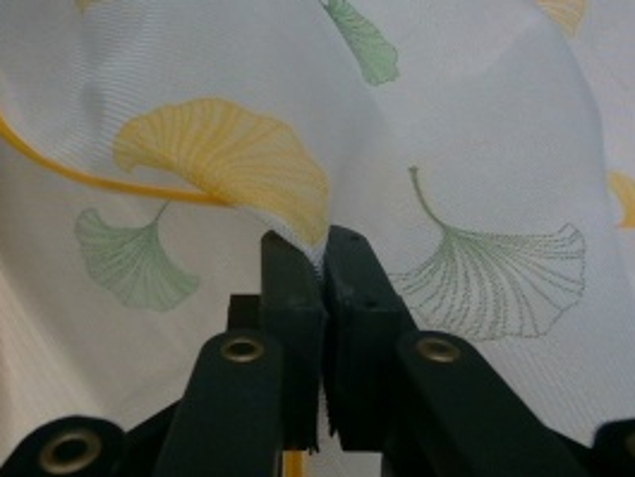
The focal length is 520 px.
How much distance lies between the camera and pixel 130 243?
0.186m

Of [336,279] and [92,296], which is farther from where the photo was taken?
[92,296]

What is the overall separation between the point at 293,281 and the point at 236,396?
0.029 meters

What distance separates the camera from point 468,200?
8.01 inches

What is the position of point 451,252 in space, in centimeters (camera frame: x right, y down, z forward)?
(4.7, 0.5, 19.3)

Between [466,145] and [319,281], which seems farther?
[466,145]

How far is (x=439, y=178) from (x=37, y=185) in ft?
0.511

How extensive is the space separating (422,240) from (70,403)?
13.8cm

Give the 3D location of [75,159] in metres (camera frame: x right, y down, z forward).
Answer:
(-0.084, -0.028, 0.173)

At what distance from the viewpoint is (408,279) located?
0.188 m

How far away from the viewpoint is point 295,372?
0.081m

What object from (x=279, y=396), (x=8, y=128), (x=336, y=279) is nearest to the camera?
(x=279, y=396)

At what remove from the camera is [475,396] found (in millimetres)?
65

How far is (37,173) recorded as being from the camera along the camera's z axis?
0.191m

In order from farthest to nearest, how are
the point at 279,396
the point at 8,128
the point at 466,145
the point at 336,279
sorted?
1. the point at 466,145
2. the point at 8,128
3. the point at 336,279
4. the point at 279,396

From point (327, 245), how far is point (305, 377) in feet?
0.103

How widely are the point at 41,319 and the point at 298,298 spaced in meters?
0.141

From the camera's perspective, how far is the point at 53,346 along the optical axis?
0.588 feet

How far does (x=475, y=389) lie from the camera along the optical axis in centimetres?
6.6

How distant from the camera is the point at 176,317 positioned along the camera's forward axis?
18.4 centimetres

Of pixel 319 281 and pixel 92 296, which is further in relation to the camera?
pixel 92 296

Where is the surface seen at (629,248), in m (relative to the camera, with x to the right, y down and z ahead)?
(0.126, 0.004, 0.225)

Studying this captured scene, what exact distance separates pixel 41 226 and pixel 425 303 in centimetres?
14.4
